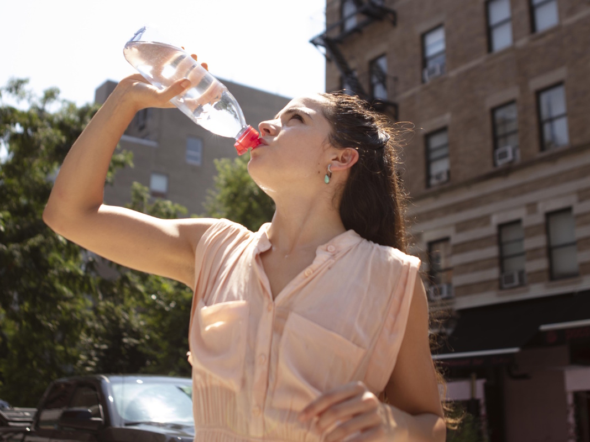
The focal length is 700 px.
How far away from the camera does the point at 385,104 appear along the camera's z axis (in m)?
23.9

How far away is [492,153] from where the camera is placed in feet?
68.0

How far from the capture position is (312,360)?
186cm

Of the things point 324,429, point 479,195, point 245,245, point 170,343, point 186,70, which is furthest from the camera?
point 170,343

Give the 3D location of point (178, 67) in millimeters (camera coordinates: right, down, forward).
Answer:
(-489, -646, 2930)

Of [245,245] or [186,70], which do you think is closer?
[245,245]

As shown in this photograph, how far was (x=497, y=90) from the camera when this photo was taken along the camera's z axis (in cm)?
2084

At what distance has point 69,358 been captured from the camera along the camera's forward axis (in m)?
17.5

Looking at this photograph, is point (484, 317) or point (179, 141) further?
point (179, 141)

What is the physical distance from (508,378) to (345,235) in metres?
19.4

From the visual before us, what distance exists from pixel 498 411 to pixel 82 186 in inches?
763

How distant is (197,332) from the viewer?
2049 millimetres

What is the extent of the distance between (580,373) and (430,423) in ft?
47.8

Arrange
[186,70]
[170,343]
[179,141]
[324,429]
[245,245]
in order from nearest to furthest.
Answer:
[324,429]
[245,245]
[186,70]
[170,343]
[179,141]

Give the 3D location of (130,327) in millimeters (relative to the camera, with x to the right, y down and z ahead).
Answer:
(-6295, 4087, 26565)

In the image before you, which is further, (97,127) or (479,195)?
(479,195)

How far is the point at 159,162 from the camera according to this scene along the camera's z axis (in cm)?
4577

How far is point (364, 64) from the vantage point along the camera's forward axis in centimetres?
2602

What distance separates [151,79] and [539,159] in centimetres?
1764

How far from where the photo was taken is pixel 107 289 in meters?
16.9

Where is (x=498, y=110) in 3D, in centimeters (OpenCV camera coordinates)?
(608, -330, 2094)

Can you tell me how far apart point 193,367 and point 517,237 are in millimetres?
19120

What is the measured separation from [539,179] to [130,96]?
60.4ft
